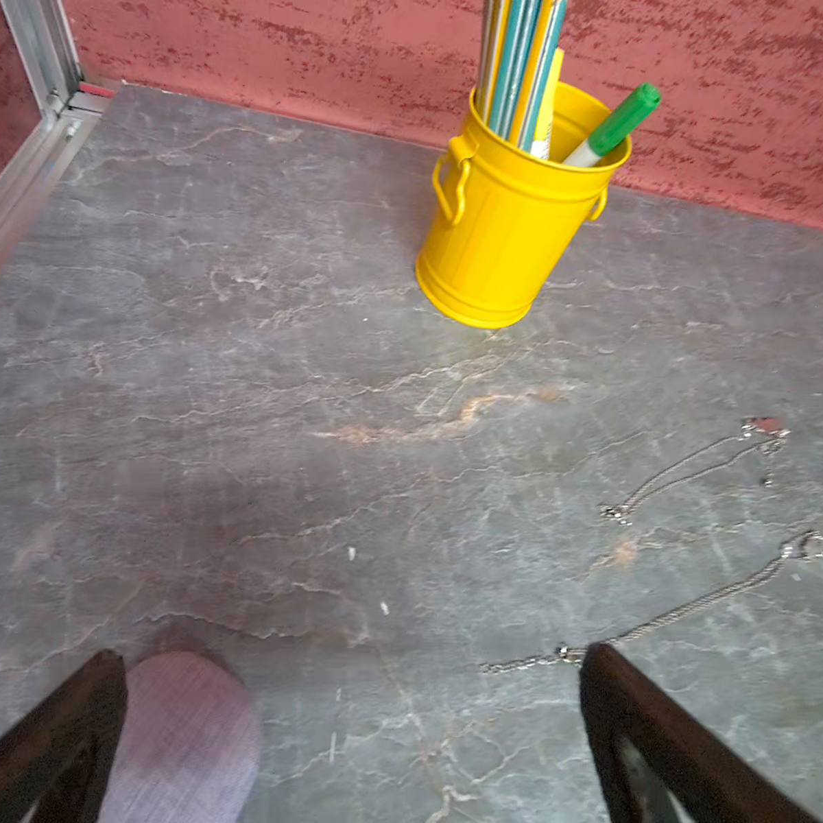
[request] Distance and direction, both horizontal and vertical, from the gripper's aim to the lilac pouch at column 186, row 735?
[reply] 5.8 cm left / 8.1 cm down
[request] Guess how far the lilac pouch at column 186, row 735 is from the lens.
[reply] ~16.2 cm
